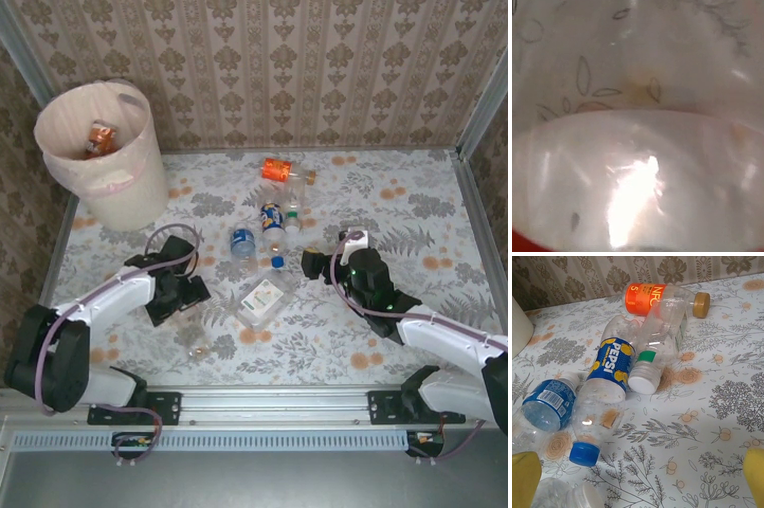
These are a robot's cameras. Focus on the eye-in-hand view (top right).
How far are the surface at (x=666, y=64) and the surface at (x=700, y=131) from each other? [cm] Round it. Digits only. 2
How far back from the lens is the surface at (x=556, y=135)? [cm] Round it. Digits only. 11
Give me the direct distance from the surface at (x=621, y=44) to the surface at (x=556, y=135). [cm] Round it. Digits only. 3
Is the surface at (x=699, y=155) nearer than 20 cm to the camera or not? yes
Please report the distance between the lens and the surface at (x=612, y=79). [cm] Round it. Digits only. 10
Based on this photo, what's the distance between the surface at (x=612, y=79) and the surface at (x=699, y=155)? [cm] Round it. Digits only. 3
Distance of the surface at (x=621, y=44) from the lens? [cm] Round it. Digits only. 10
